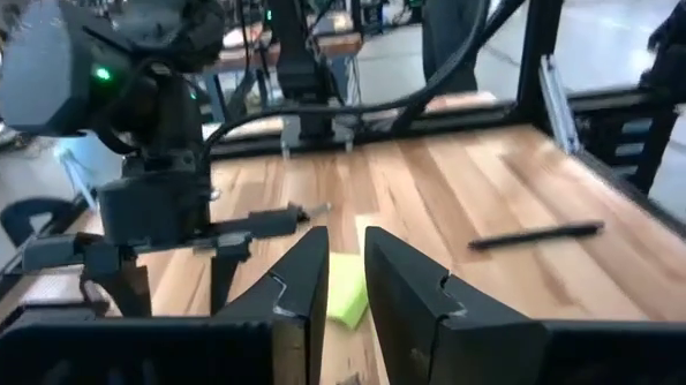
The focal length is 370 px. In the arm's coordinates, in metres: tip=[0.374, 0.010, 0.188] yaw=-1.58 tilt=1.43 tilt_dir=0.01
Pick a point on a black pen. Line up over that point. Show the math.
Black pen: at (577, 229)
Going straight down, the gripper lands: below the image
Gap right in the image ≈ 0.234 m
Gap up in the image ≈ 0.231 m
Image right, in the arm's axes = (cos(yaw), sin(yaw)) = (cos(-1.58), sin(-1.58)) = (-0.009, -1.000)
Image up, in the arm's axes = (-sin(yaw), cos(yaw)) = (1.000, -0.009)
Move = gap right · image right + gap up · image up = 0.234 · (-0.009, -1.000) + 0.231 · (1.000, -0.009) = (0.229, -0.236) m
Target = tip + move = (0.374, 0.010) + (0.229, -0.236) = (0.603, -0.226) m
Length of the move = √(0.229² + (-0.236)²) = 0.329 m
Lined up before moving (within 0.02 m)? 0.329 ≥ 0.02, so no
